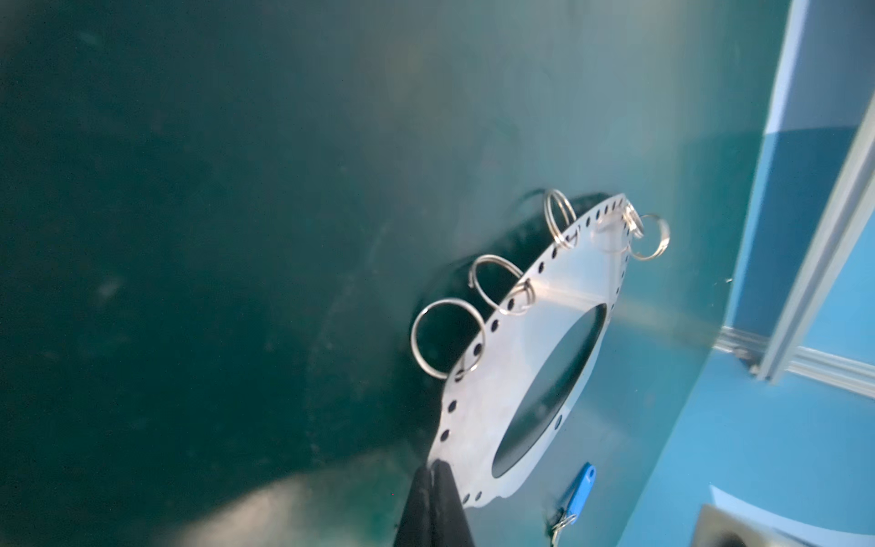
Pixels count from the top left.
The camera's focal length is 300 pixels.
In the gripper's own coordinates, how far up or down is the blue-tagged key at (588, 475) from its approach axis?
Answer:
14.9 cm down
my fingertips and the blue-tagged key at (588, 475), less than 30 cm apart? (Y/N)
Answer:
Y
